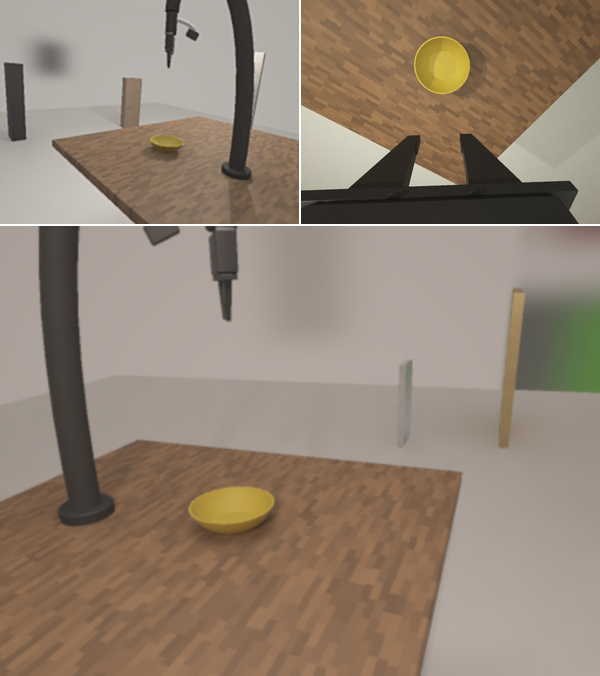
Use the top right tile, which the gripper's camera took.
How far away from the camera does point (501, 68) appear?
41.2 centimetres

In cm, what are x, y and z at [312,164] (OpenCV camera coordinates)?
(-128.1, 49.2, 143.1)

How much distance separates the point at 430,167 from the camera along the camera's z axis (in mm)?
541

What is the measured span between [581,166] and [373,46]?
198.7 centimetres

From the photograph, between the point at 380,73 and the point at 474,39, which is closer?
the point at 474,39

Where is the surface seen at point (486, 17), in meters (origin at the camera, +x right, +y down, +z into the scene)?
(0.087, -0.224, 0.364)

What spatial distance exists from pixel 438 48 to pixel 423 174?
1383 mm

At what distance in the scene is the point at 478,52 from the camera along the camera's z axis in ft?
1.295

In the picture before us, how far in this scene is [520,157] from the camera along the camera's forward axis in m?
1.452

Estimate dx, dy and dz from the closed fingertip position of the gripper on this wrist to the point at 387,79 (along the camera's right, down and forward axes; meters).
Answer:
(-0.161, -0.109, 0.294)

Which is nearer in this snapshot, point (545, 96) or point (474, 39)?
point (474, 39)

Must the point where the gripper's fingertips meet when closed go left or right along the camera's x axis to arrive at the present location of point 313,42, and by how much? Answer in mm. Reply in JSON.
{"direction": "left", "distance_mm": 326}

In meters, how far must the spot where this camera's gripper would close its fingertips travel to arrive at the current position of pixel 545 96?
0.436

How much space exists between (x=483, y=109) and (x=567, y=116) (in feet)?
3.991

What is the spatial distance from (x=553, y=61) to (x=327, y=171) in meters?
1.921

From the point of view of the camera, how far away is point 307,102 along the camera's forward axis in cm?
43.6

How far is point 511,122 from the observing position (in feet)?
1.567

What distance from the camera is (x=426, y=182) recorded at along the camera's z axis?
1.550 m

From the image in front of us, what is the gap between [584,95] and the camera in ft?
4.010

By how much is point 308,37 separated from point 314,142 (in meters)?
1.352

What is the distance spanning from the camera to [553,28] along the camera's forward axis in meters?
0.377

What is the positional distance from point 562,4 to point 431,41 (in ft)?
1.041

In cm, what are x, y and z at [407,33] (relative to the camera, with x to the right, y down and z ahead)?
(-10.4, -19.0, 37.4)
